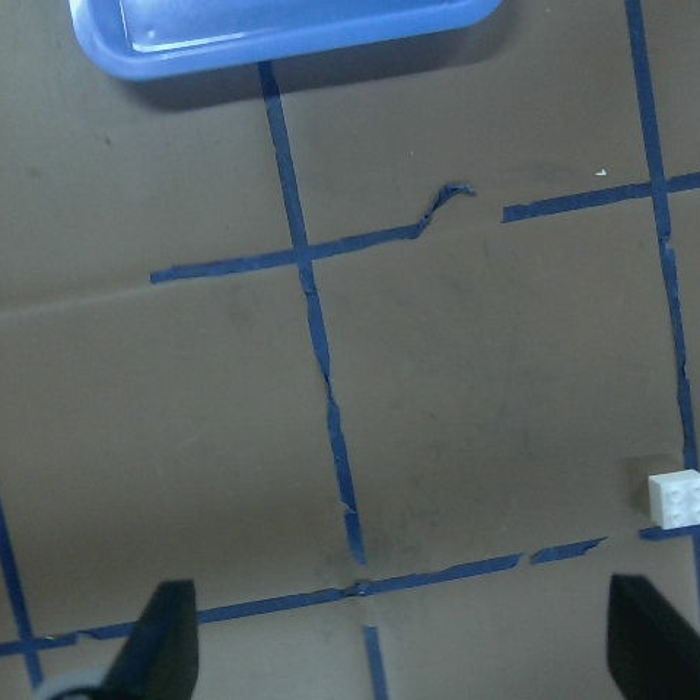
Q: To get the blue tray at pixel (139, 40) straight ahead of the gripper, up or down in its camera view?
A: Up, as the camera sees it.
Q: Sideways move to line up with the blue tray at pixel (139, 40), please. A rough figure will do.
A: Close to 15 centimetres left.
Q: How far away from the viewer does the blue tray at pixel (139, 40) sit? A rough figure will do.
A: The depth is 43 centimetres.
